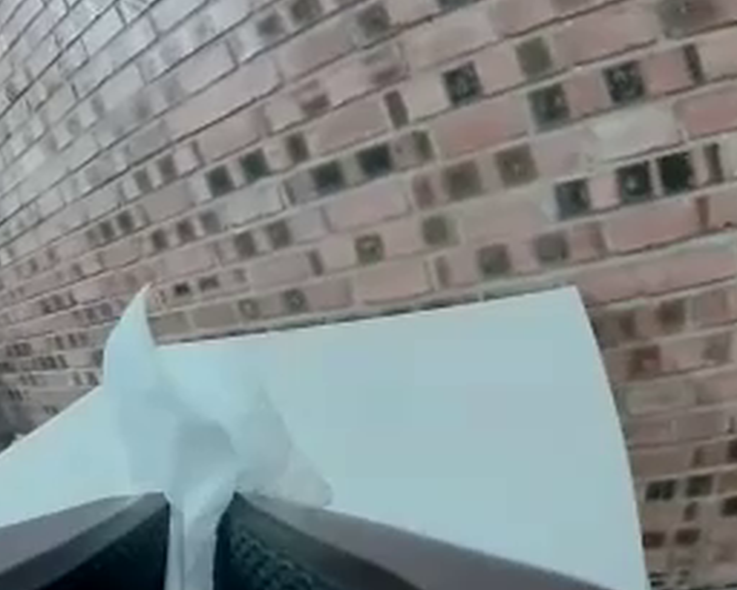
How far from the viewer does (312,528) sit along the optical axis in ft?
0.28

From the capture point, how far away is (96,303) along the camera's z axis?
0.91 m

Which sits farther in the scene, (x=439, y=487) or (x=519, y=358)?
(x=519, y=358)

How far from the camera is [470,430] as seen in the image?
41.0 cm

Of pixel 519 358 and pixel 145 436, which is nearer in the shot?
pixel 145 436

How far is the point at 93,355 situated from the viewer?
98.4 centimetres

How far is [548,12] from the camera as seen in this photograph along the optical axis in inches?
19.97

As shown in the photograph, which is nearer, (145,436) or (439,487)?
(145,436)

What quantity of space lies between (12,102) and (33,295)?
0.56 metres

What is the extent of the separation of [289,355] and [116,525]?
1.973 feet

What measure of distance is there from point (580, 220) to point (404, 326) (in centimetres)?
27.7

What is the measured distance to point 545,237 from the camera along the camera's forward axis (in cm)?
61.6

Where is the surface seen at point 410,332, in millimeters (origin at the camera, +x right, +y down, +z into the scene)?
(59, 52, 639)

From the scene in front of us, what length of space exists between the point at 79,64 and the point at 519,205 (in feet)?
2.74

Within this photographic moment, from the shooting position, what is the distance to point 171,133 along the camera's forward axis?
689mm

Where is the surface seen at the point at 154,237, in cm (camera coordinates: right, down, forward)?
(-41.6, -11.7, 78.3)

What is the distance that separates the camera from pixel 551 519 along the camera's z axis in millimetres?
294
